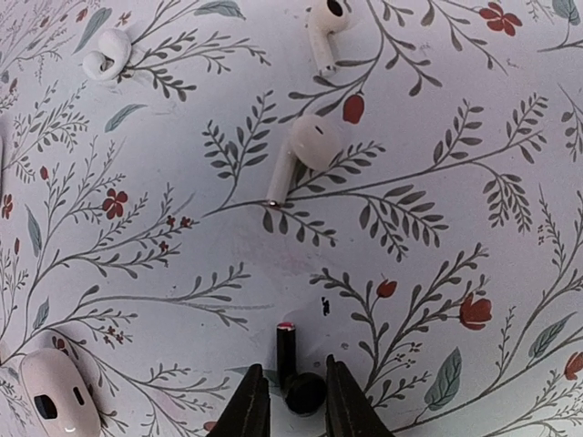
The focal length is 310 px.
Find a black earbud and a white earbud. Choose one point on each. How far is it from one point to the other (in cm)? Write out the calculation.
Black earbud: at (302, 391), depth ≈ 9.2 cm
White earbud: at (314, 145), depth ≈ 8.9 cm
Offset in the image plane ≈ 7.9 cm
Depth offset = 9.2 − 8.9 = 0.3 cm
Total distance = √(offset in the image plane² + depth offset²) = √(7.9² + 0.3²) = 7.9 cm
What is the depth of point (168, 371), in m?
0.106
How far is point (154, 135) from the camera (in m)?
0.115
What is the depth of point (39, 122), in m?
0.134
